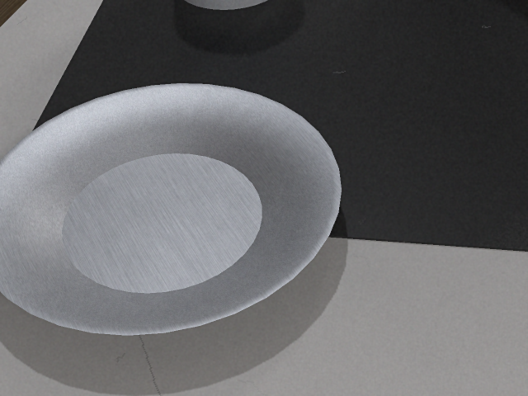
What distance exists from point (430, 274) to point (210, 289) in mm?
84

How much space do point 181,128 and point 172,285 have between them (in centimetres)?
8.9

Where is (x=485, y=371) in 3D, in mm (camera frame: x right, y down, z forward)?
(77, 60, 352)

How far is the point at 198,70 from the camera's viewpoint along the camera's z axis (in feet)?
1.627

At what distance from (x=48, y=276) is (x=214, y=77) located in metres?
0.150

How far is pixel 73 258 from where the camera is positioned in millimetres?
401

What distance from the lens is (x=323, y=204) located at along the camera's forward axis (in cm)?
39.4

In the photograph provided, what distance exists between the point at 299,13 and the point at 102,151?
14.4cm

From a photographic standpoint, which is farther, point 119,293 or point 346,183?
point 346,183

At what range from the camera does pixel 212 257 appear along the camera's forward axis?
0.395 m

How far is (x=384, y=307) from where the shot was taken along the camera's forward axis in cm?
37.7

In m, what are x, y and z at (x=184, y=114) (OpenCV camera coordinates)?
(-0.035, -0.037, 0.450)

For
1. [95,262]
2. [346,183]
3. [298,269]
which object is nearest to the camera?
[298,269]

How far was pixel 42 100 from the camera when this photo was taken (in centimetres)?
48.9

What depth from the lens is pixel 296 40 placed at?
1.668 ft

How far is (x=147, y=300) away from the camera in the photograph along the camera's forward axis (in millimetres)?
376

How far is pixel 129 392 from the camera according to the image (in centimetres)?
35.7

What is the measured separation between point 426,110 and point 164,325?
173mm

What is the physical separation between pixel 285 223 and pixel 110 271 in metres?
0.071

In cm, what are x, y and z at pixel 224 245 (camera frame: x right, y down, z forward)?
(-1.5, 1.9, 40.0)

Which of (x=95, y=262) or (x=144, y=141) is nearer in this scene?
(x=95, y=262)

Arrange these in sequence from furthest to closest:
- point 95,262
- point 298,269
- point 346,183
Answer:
1. point 346,183
2. point 95,262
3. point 298,269
